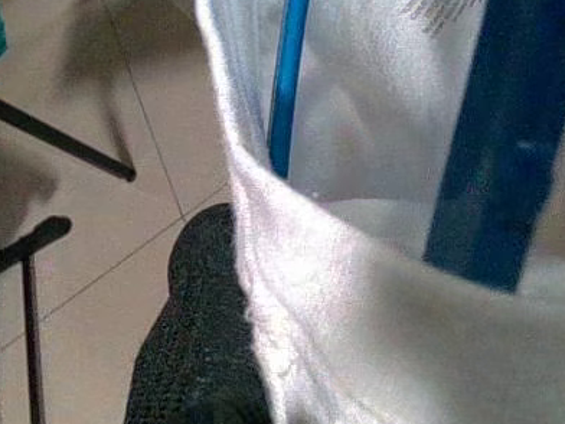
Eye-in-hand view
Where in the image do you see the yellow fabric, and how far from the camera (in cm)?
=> The camera can't see the yellow fabric from here.
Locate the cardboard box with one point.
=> There isn't a cardboard box in this view.
Say the depth of the spot at (97, 306). Round it.
=> approximately 103 centimetres
